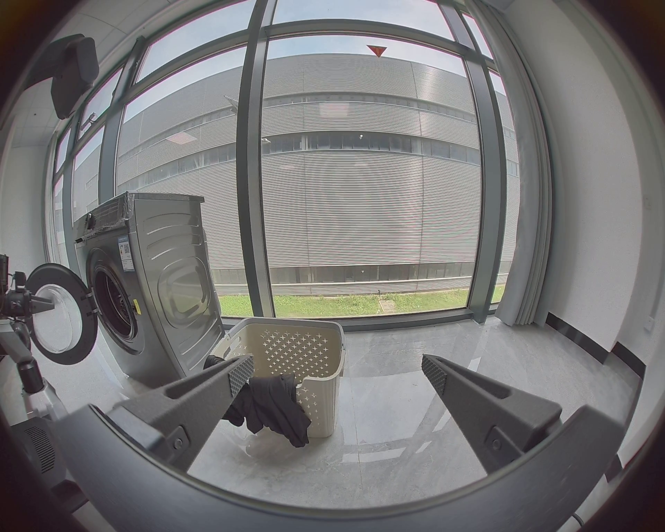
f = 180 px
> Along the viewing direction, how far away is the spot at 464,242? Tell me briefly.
Approximately 103.7cm.
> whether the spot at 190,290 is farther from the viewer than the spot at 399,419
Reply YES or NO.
YES.
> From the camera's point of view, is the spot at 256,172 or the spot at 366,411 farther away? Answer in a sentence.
My answer is the spot at 256,172.
